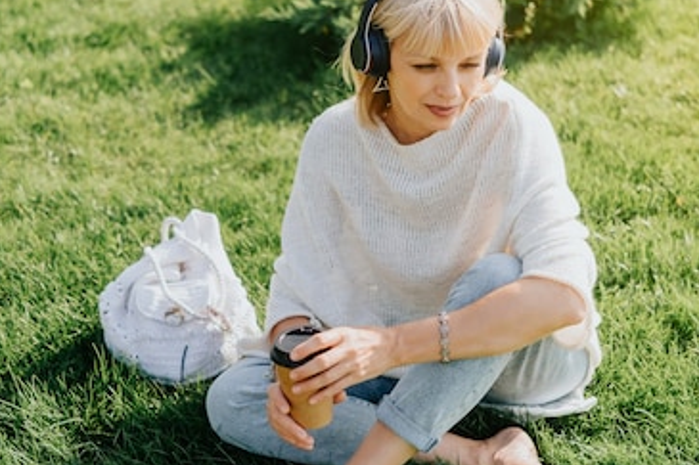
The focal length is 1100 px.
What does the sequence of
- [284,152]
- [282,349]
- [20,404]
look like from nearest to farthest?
1. [282,349]
2. [20,404]
3. [284,152]

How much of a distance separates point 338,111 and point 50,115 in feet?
7.58

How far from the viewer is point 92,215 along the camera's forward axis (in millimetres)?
4363

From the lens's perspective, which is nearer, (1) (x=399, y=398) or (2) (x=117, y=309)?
(1) (x=399, y=398)

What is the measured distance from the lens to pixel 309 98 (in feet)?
16.9

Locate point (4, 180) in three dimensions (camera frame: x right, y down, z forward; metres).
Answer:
(-1.46, -0.22, 4.58)

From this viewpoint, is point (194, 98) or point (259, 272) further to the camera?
point (194, 98)

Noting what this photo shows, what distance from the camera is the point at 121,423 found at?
3.38 m

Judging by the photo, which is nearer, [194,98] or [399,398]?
[399,398]

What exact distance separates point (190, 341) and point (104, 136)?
5.61ft

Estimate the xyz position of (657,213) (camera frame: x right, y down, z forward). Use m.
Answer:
(1.17, -0.07, 4.33)

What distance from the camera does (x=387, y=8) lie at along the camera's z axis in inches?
108

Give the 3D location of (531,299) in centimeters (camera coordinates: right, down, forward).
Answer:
(45, 17, 280)

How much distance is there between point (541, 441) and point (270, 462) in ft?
2.62

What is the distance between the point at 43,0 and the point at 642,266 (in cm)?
361

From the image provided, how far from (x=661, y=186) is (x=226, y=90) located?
2037mm

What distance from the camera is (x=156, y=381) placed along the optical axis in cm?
351

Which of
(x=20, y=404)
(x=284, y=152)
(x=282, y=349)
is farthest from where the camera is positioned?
(x=284, y=152)

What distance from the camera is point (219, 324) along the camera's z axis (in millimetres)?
3536

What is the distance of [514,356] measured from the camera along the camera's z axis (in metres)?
3.15

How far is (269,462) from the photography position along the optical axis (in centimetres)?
327

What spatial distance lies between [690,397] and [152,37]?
3341 mm

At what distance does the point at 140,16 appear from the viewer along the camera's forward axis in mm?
5812
